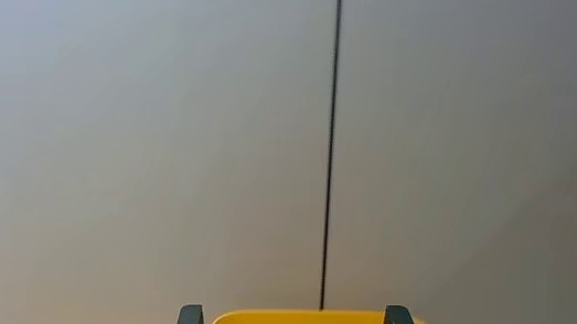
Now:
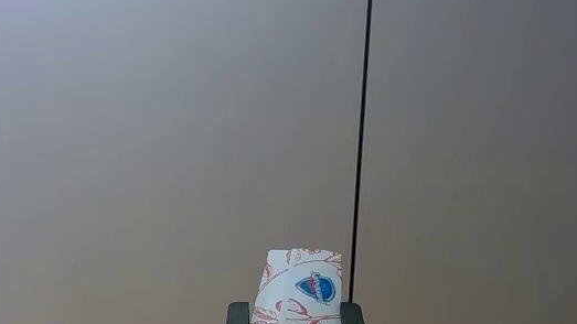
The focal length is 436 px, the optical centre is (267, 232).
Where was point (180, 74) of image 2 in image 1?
out of view
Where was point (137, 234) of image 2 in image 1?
[89, 140]
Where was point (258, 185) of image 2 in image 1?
[226, 82]
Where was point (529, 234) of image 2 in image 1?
[509, 133]
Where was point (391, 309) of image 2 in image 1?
[368, 215]
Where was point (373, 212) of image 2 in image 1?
[351, 111]
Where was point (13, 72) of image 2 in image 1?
out of view
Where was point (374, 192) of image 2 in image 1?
[352, 88]
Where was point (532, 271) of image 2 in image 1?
[510, 172]
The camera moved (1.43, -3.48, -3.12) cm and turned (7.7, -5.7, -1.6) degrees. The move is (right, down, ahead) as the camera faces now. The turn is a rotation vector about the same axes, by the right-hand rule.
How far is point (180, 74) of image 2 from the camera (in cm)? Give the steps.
In image 1: out of view, so can't triangulate
Depth ≈ 42.9 cm
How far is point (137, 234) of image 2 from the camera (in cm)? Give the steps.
In image 1: (89, 140)
Lens distortion: small
Without the rotation = (89, 140) rotated by (-7.7, 5.7, 1.6) degrees = (142, 198)
Disparity in y = 198 − 234 = -36 px
Pixels from centre = 198 − 232 = -34 px
Depth = (focal length × move down − pixels from centre × move ahead) / disparity = (436 × (-3.48) − (-34) × (-3.12)) / (-36) = (-1517.28 − 106.08) / (-36) = -1623.36 / (-36) = 45.1 cm
